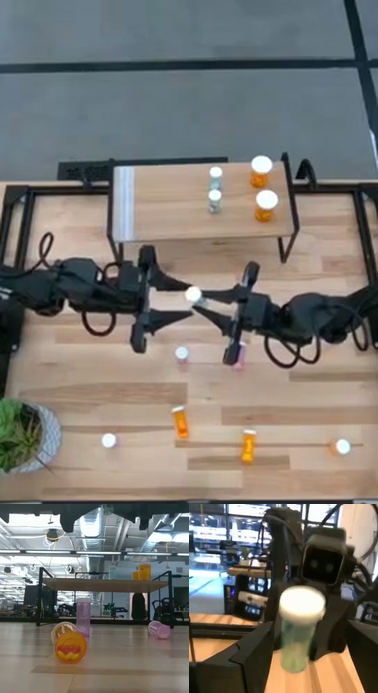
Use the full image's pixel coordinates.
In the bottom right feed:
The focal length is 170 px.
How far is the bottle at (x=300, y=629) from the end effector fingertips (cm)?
0.7 centimetres from the fingertips.

